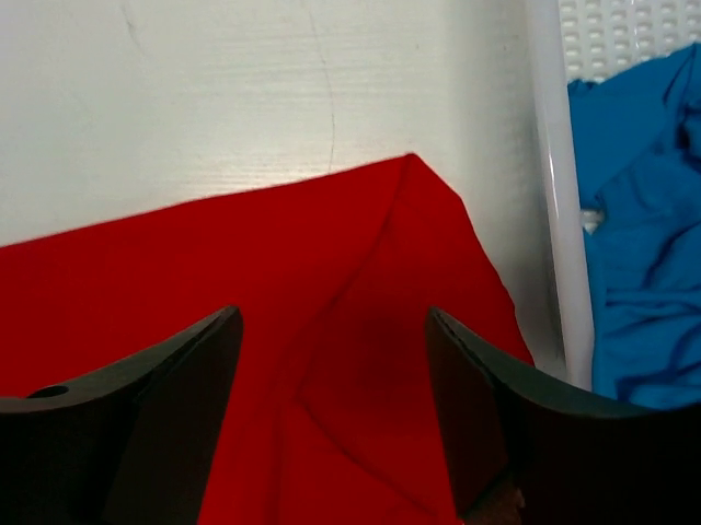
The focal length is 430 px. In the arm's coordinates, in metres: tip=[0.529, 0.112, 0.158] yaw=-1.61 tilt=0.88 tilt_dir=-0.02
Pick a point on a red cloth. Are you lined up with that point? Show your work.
Red cloth: at (334, 263)
Spot straight below the gripper: (346, 292)
Error right in the image ≈ -0.008 m
Error up in the image ≈ 0.019 m
Image right, in the arm's axes = (cos(yaw), sin(yaw)) = (cos(-1.61), sin(-1.61)) = (-0.039, -0.999)
Image up, in the arm's axes = (-sin(yaw), cos(yaw)) = (0.999, -0.039)
Move = error right * image right + error up * image up = -0.008 * (-0.039, -0.999) + 0.019 * (0.999, -0.039) = (0.019, 0.007) m
Target = tip + move = (0.529, 0.112) + (0.019, 0.007) = (0.548, 0.119) m
Distance to move = sqrt(0.019^2 + 0.007^2) = 0.02025 m
Lined up (within 0.02 m)? 0.02025 >= 0.02, so no
